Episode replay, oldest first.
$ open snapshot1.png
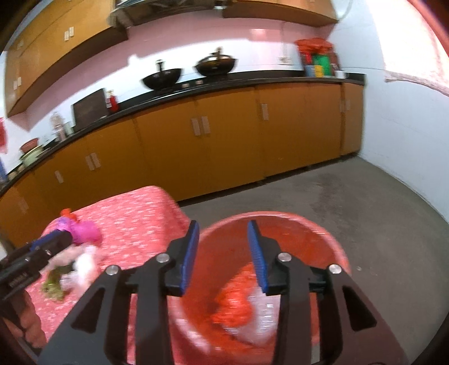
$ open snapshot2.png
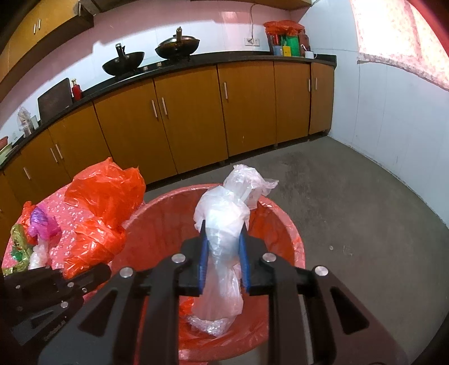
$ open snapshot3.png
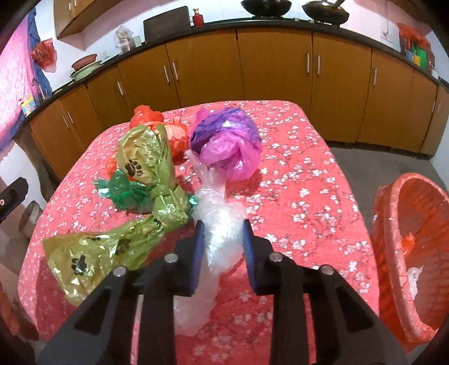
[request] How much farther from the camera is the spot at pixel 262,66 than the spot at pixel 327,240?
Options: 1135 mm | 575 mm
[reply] 575 mm
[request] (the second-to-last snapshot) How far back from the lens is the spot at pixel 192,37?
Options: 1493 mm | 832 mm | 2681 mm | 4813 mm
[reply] 832 mm
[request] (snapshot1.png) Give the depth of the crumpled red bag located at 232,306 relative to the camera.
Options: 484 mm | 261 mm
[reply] 261 mm
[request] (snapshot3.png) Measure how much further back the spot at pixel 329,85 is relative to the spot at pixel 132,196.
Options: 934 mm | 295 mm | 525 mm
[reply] 525 mm
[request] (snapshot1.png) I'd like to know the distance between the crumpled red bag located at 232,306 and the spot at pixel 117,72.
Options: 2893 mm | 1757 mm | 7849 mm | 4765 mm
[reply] 1757 mm
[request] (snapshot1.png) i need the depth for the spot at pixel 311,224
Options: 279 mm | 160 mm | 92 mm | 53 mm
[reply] 279 mm
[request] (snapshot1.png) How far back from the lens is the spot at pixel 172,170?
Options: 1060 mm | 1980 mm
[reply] 1060 mm
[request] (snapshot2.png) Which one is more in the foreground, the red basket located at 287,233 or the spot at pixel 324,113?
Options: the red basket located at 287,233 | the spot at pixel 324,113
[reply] the red basket located at 287,233
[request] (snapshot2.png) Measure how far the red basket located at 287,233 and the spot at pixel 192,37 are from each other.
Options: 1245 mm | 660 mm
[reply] 1245 mm
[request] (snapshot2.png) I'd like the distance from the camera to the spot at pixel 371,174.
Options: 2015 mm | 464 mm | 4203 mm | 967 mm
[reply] 967 mm
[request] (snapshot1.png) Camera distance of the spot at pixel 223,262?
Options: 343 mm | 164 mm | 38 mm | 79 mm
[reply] 343 mm
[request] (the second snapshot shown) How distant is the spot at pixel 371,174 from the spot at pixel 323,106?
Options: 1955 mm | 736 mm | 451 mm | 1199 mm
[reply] 736 mm
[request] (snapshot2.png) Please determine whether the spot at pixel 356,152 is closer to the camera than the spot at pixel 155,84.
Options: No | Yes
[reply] No
